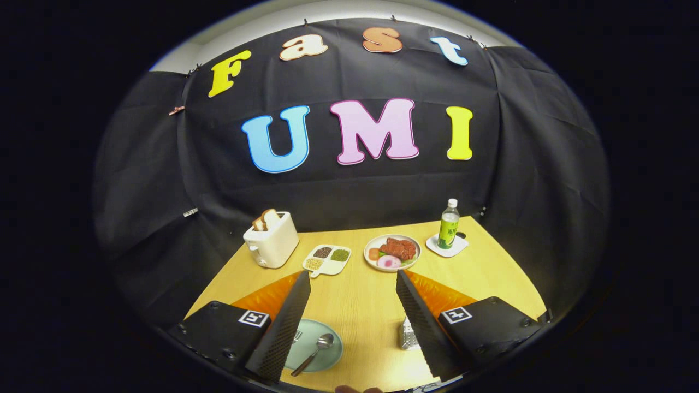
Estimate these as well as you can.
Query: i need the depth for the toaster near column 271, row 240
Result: about 0.568 m
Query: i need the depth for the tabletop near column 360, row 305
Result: about 0.413 m
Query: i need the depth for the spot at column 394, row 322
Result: about 0.341 m
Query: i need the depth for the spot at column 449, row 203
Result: about 0.506 m
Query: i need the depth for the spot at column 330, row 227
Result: about 0.869 m
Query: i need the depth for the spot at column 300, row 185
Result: about 0.773 m
